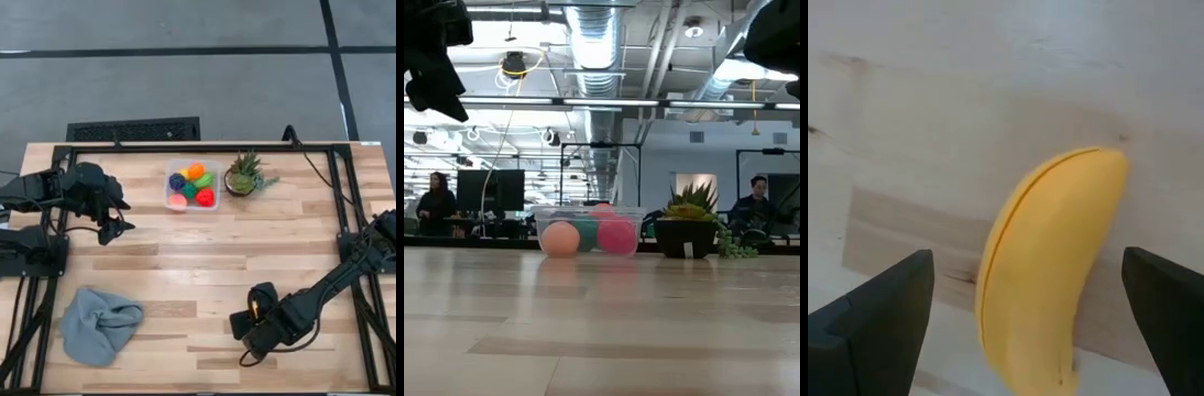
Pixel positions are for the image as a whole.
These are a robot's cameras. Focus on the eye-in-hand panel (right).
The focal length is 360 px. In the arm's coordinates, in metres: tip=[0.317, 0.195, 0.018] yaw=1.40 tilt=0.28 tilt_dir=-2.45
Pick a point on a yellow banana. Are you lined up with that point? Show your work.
Yellow banana: pixel (1044, 270)
Going straight down, the gripper lands at: (1029, 259)
Error right in the picture ≈ 0.005 m
Error up in the picture ≈ -0.004 m
Picture right, in the arm's axes = (cos(yaw), sin(yaw)) = (cos(1.40), sin(1.40)) = (0.170, 0.985)
Picture up, in the arm's axes = (-sin(yaw), cos(yaw)) = (-0.985, 0.170)
Move = error right × picture right + error up × picture up = 0.005 × (0.170, 0.985) + (-0.004) × (-0.985, 0.170) = (0.005, 0.004) m
New position = tip + move = (0.317, 0.195) + (0.005, 0.004) = (0.322, 0.199) m
Length of the move = √(0.005² + 0.004²) = 0.006 m
Lined up (within 0.02 m)? 0.006 < 0.02, so yes
